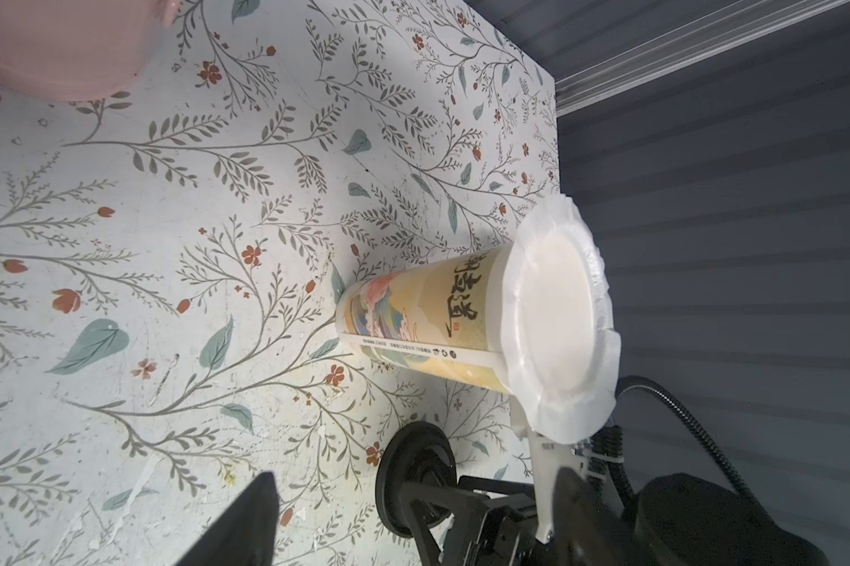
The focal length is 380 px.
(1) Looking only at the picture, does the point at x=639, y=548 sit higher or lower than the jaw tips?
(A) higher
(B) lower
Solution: B
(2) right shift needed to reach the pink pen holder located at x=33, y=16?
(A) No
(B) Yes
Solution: A
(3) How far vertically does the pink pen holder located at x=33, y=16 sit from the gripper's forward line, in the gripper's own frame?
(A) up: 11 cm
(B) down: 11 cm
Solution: A
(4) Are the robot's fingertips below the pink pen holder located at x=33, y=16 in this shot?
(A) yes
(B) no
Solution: A
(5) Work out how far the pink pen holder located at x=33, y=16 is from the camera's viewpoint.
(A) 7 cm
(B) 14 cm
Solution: B
